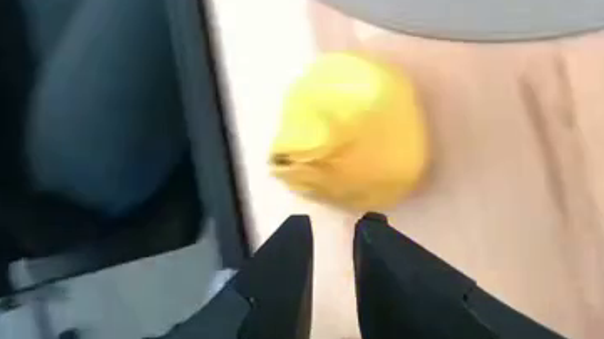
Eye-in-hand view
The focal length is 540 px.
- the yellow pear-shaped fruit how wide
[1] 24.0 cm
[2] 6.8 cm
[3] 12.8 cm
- 2
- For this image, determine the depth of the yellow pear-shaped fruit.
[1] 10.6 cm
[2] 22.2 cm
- 2
